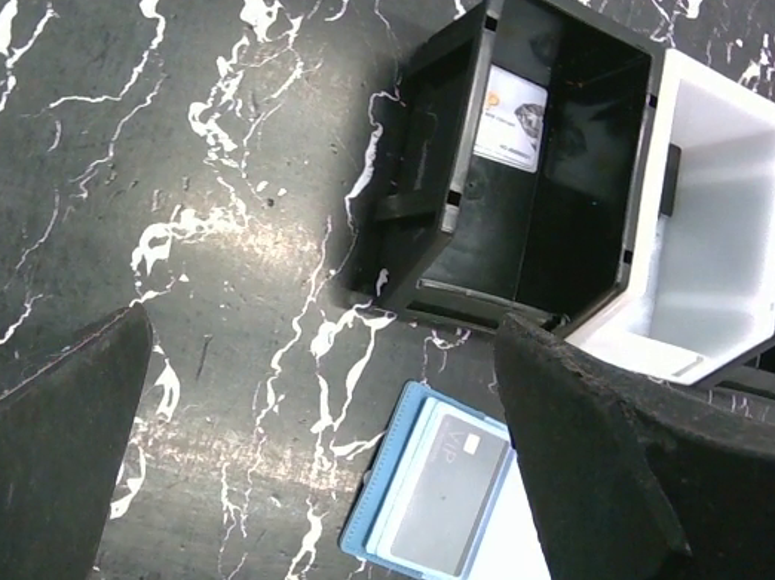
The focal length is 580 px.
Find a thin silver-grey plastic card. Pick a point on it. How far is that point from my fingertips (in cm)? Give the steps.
Where the fingertips would meet: pixel (319, 322), depth ≈ 14.9 cm
Thin silver-grey plastic card: pixel (444, 515), depth ≈ 34.0 cm
Forward = object depth − fingertip depth = 34.0 − 14.9 = 19.1 cm
Right of the fingertips ≈ 7.1 cm
Down from the fingertips ≈ 13.8 cm
Distance = √(forward² + right² + down²) = √(19.1² + 7.1² + 13.8²) = 24.6 cm
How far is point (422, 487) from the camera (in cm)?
33.5
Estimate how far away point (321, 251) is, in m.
0.33
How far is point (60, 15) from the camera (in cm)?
28.5
